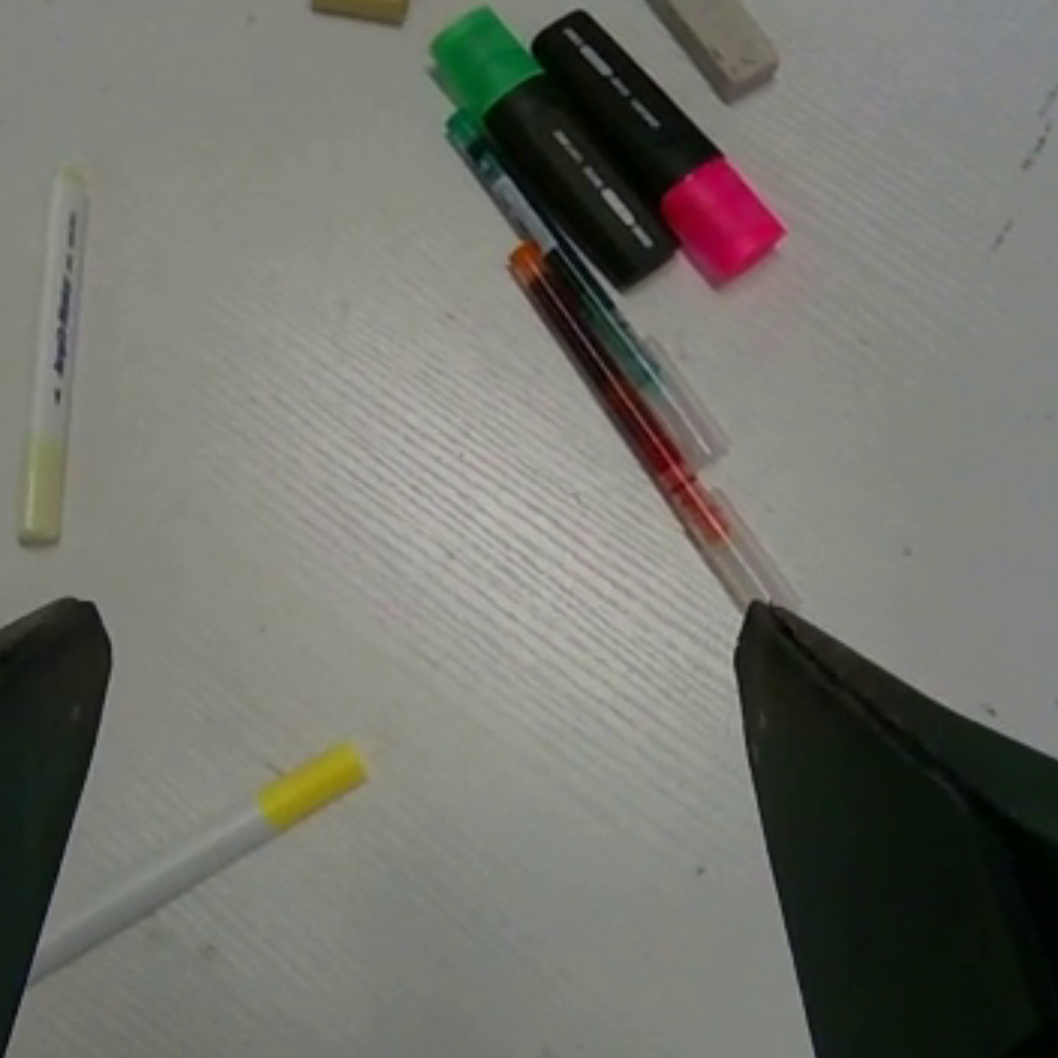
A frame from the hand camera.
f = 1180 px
How far should the jaws open to grab the pink-ended highlighter?
Answer:
2.7 cm.
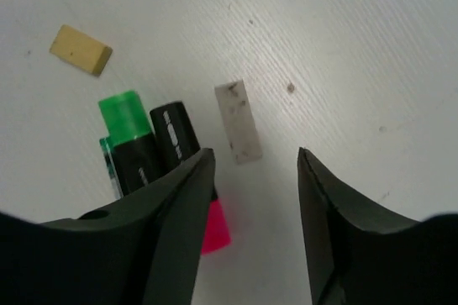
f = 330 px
How far should the jaws open to grab the small yellow eraser located at (73,46)?
Answer:
2.2 cm.
